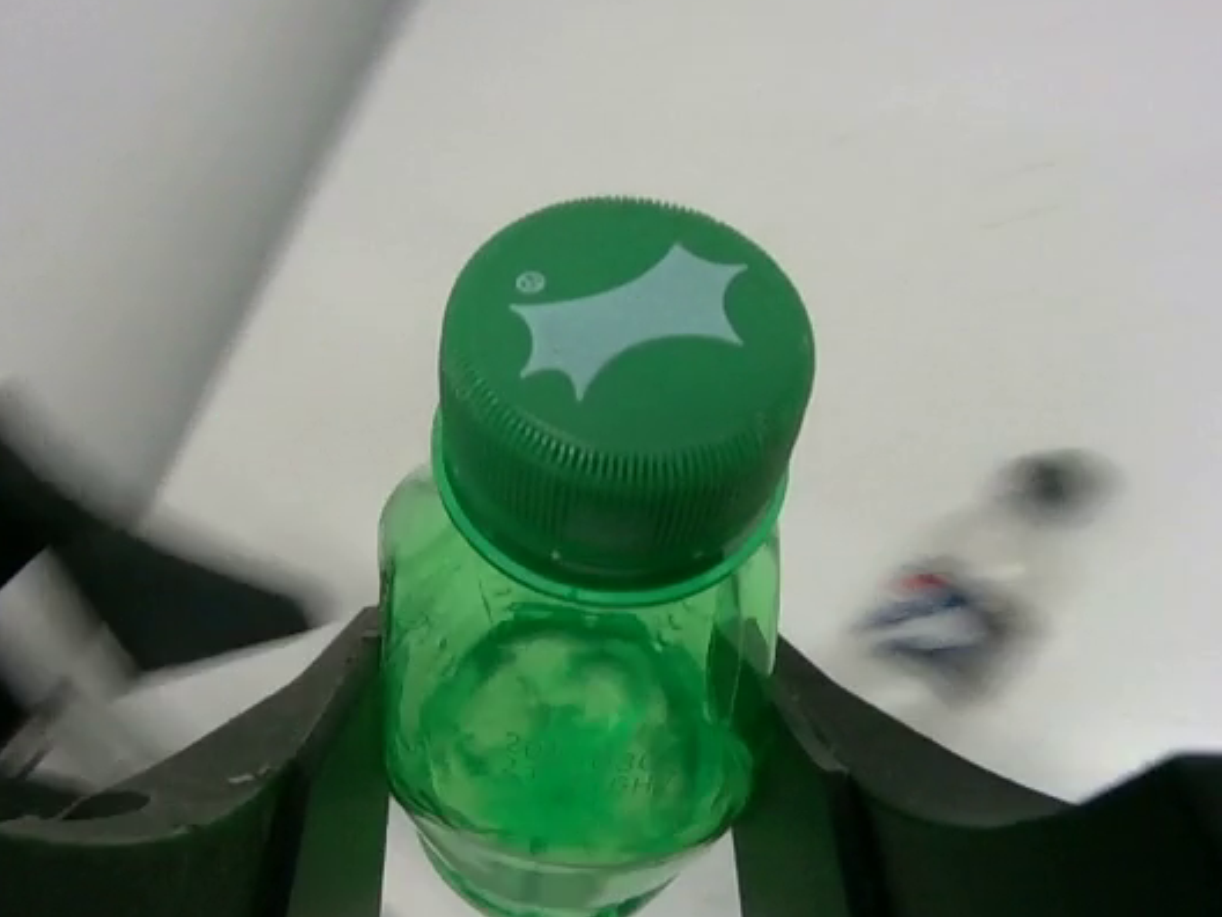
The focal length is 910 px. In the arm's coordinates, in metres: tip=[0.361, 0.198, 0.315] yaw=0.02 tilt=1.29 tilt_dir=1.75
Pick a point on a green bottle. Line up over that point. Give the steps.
Green bottle: pixel (579, 552)
Going straight down, the gripper lands at: (906, 786)
Offset right in the image ≈ 0.031 m, ignoring height (the point only appears left of the landing spot because of the viewpoint)
Offset up in the image ≈ -0.008 m, ignoring height (the point only appears above the landing spot because of the viewpoint)
Image right, in the arm's axes = (cos(yaw), sin(yaw)) = (cos(0.02), sin(0.02)) = (1.000, 0.020)
Image up, in the arm's axes = (-sin(yaw), cos(yaw)) = (-0.020, 1.000)
Move = offset right · image right + offset up · image up = 0.031 · (1.000, 0.020) + (-0.008) · (-0.020, 1.000) = (0.031, -0.007) m
Target = tip + move = (0.361, 0.198) + (0.031, -0.007) = (0.392, 0.191) m
Length of the move = √(0.031² + (-0.007)²) = 0.032 m
Already lined up (within 0.02 m)? 0.032 ≥ 0.02, so no
